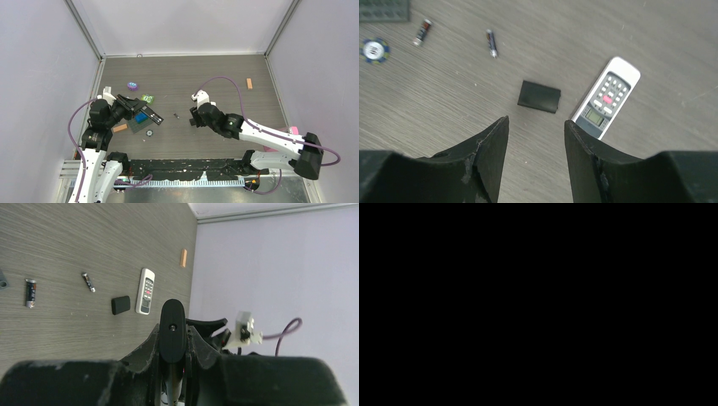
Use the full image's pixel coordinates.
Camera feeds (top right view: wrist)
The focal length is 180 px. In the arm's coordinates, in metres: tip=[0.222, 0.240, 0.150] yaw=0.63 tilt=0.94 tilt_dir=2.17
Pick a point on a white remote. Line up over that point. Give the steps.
White remote: pixel (606, 97)
Going straight down, the gripper lands at: (534, 118)
Error right in the image ≈ 0.110 m
Error up in the image ≈ 0.032 m
Image right, in the arm's axes = (cos(yaw), sin(yaw)) = (cos(0.63), sin(0.63)) = (0.808, 0.589)
Image up, in the arm's axes = (-sin(yaw), cos(yaw)) = (-0.589, 0.808)
Move = error right × image right + error up × image up = 0.110 × (0.808, 0.589) + 0.032 × (-0.589, 0.808) = (0.070, 0.091) m
New position = tip + move = (0.222, 0.240) + (0.070, 0.091) = (0.292, 0.331) m
Distance to move = √(0.070² + 0.091²) = 0.115 m
Lined up before moving (within 0.02 m)? 0.115 ≥ 0.02, so no
